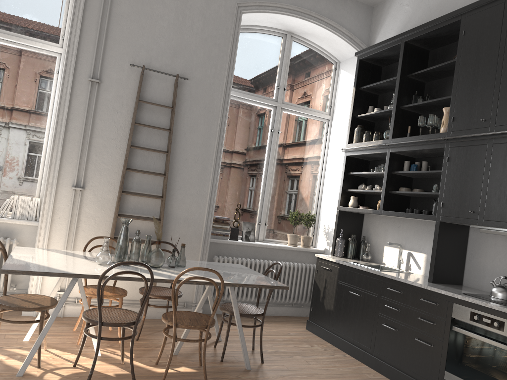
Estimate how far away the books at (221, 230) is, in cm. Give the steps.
Edges: (211, 230), (229, 232)
Actual size ≈ 23.4 cm
Apparent size = √((229 - 211)² + (232 - 230)²) = 18 px
Focal length ≈ 440 px
Distance = focal length · actual size / apparent size = 440 · 23.4 / 18 = 572.0 cm
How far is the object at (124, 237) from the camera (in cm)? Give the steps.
Edges: (125, 217), (119, 262)
Actual size ≈ 39.8 cm
Apparent size = √((125 - 119)² + (262 - 217)²) = 45 px
Distance = focal length · actual size / apparent size = 440 · 39.8 / 45 = 389.2 cm
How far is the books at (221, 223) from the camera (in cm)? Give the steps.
Edges: (212, 223), (231, 222)
Actual size ≈ 23.5 cm
Apparent size = √((231 - 212)² + (223 - 222)²) = 19 px
Distance = focal length · actual size / apparent size = 440 · 23.5 / 19 = 544.2 cm
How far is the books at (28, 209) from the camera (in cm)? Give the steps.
Edges: (30, 197), (27, 220)
Actual size ≈ 25.1 cm
Apparent size = √((30 - 27)² + (220 - 197)²) = 23 px
Distance = focal length · actual size / apparent size = 440 · 25.1 / 23 = 480.2 cm
